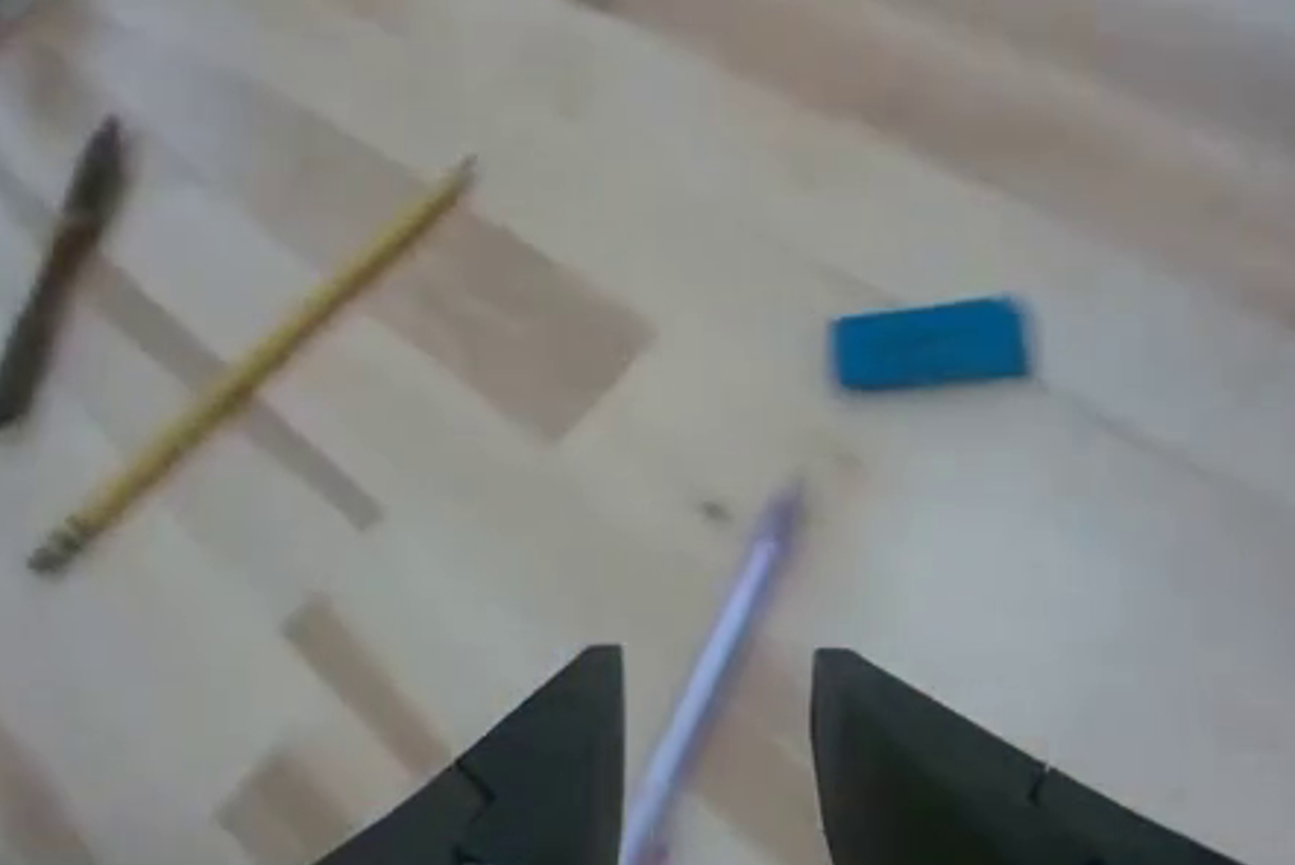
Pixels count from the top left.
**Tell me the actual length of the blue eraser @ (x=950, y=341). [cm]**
4.8 cm

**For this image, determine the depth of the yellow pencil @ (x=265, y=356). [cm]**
30.5 cm

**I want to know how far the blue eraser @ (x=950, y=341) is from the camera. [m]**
0.243 m

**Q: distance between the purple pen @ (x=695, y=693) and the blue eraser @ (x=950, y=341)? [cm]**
11.0 cm

